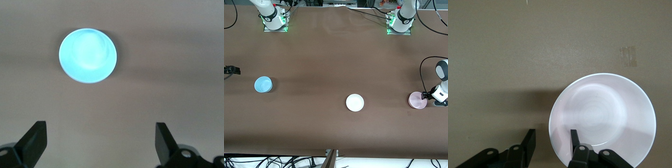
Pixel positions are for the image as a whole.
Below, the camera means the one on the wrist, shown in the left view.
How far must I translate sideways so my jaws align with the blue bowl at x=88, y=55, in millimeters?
Should be 48 millimeters left.
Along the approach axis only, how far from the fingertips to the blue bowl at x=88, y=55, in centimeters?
27.1 centimeters from the fingertips.
